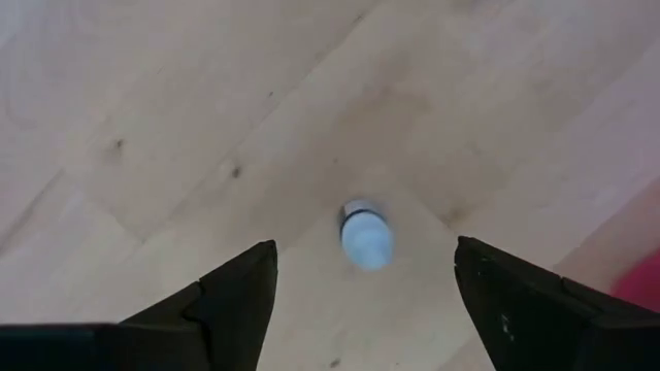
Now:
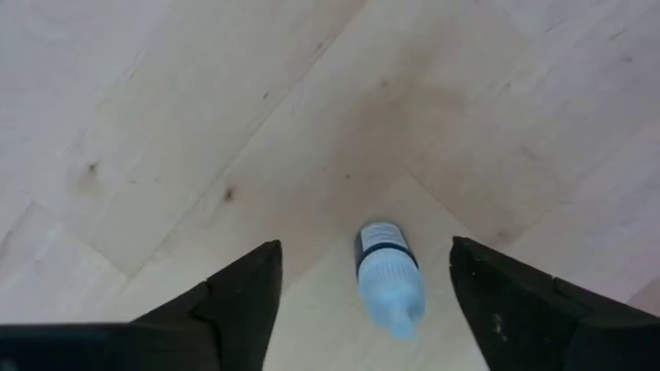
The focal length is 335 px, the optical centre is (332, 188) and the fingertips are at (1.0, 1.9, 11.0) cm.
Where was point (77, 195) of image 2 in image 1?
[101, 168]
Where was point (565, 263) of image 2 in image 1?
[506, 236]
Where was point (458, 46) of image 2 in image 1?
[424, 65]
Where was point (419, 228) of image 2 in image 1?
[390, 205]
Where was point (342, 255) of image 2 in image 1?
[328, 226]
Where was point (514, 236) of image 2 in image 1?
[464, 215]
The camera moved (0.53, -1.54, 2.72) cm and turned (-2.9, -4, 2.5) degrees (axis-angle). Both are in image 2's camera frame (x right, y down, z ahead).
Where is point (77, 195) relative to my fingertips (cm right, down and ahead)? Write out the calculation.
Same point in image 1: (101, 168)
Lens distortion: small
Corrected for the turn = (101, 168) rotated by (2.9, 4, -2.5) degrees = (132, 161)
Parallax in x = 132 − 77 = 55 px
Pixels from centre = 132 − 332 = -200 px
Depth = (focal length × move right − pixels from centre × move ahead) ÷ parallax = (335 × 0.53 − (-200) × 2.72) ÷ 55 = (177.55 − (-544)) ÷ 55 = 721.55 ÷ 55 = 13.1 cm
Right of the camera = (x − centre x) × depth ÷ focal length = (77 − 332) × 13.1 ÷ 335 = -10.0 cm
Down from the camera = (y − centre y) × depth ÷ focal length = (195 − 188) × 13.1 ÷ 335 = 0.3 cm
From the fingertips = (right, down, depth) − fingertips = (-10.0, 0.3, 13.1) − (1.0, 1.9, 11.0) = (-11.0, -1.6, 2.1) cm
Between the fingers? no
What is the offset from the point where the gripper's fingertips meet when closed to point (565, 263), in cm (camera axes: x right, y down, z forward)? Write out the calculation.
Same point in image 1: (506, 236)
Lens distortion: small
Corrected for the turn = (506, 236) rotated by (2.9, 4, -2.5) degrees = (537, 212)
Parallax in y = 212 − 263 = -51 px
Pixels from centre = 212 − 188 = 24 px
Depth = (focal length × move down − pixels from centre × move ahead) ÷ parallax = (335 × (-1.54) − 24 × 2.72) ÷ (-51) = (-515.9 − 65.28) ÷ (-51) = -581.18 ÷ (-51) = 11.4 cm
Right of the camera = (x − centre x) × depth ÷ focal length = (565 − 332) × 11.4 ÷ 335 = 7.9 cm
Down from the camera = (y − centre y) × depth ÷ focal length = (263 − 188) × 11.4 ÷ 335 = 2.6 cm
From the fingertips = (right, down, depth) − fingertips = (7.9, 2.6, 11.4) − (1.0, 1.9, 11.0) = (6.9, 0.7, 0.4) cm
Between the fingers? no
